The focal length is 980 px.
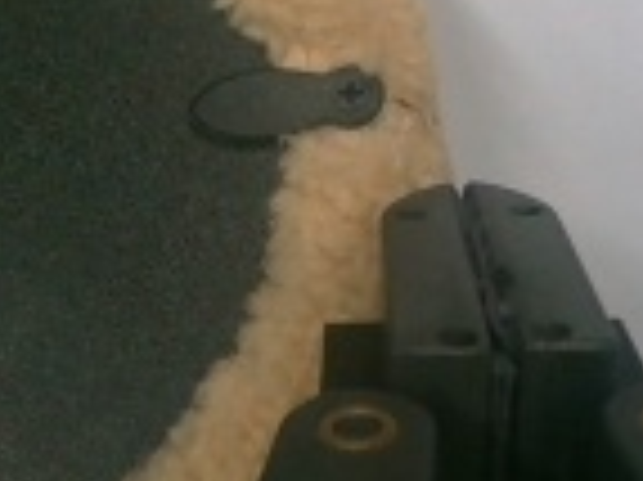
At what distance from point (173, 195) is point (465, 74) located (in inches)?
2.18

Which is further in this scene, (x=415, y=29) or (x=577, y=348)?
(x=415, y=29)

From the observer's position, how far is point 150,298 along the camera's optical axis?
98 millimetres

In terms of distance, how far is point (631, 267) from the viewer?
0.133m

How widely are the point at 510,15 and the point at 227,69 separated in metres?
0.052

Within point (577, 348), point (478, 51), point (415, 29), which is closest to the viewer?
point (577, 348)

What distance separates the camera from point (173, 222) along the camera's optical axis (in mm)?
101

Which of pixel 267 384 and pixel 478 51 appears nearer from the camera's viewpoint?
pixel 267 384

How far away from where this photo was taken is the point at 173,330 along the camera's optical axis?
0.097 meters

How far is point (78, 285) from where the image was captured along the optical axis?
0.097 metres

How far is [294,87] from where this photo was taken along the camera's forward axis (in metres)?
0.107

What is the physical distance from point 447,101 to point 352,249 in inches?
1.75

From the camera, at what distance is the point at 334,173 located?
4.14 inches

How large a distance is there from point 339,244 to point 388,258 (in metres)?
0.011

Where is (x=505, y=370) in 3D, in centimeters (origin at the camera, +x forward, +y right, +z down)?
(8.0, 1.5, 1.1)

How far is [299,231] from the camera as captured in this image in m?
0.102

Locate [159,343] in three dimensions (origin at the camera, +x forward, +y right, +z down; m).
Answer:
(0.097, -0.016, 0.010)

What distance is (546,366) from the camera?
7.8cm

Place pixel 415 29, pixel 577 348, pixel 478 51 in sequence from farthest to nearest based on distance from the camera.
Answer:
pixel 478 51
pixel 415 29
pixel 577 348

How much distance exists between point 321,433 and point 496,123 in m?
0.076

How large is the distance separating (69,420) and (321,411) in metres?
0.031

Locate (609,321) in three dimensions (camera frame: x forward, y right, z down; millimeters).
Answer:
(82, 24, 7)
